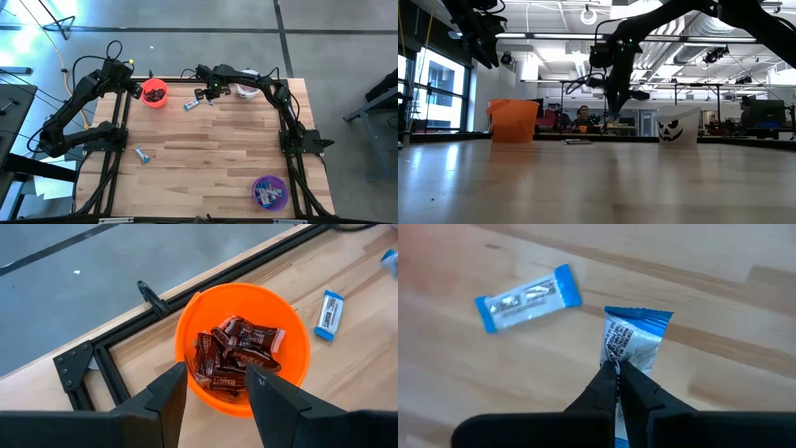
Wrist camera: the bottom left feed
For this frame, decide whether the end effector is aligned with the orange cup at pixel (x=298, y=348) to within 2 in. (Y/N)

N

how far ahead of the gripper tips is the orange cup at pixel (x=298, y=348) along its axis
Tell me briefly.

Close to 4.6 in.

